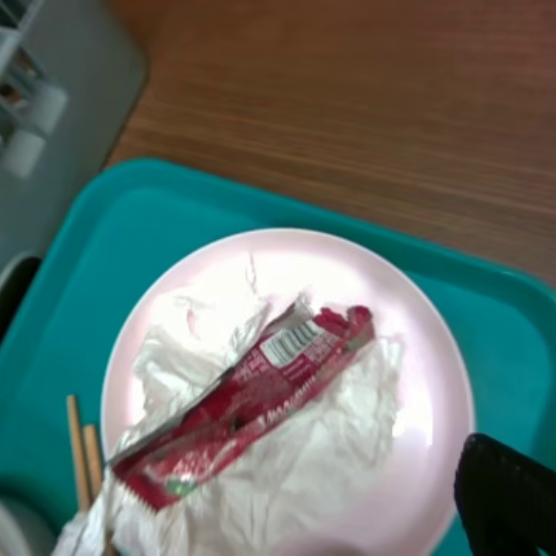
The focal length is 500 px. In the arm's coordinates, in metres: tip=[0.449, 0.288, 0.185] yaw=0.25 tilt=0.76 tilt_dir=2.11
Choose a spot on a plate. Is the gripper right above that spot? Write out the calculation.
Plate: at (396, 519)
Where the gripper would land: (307, 440)
Error right in the image ≈ 0.040 m
Error up in the image ≈ -0.034 m
Image right, in the arm's axes = (cos(yaw), sin(yaw)) = (cos(0.25), sin(0.25)) = (0.969, 0.247)
Image up, in the arm's axes = (-sin(yaw), cos(yaw)) = (-0.247, 0.969)
Move = error right * image right + error up * image up = 0.040 * (0.969, 0.247) + (-0.034) * (-0.247, 0.969) = (0.047, -0.023) m
New position = tip + move = (0.449, 0.288) + (0.047, -0.023) = (0.496, 0.265) m
Distance to move = sqrt(0.047^2 + (-0.023)^2) = 0.052 m
Lined up (within 0.02 m)? 0.052 >= 0.02, so no
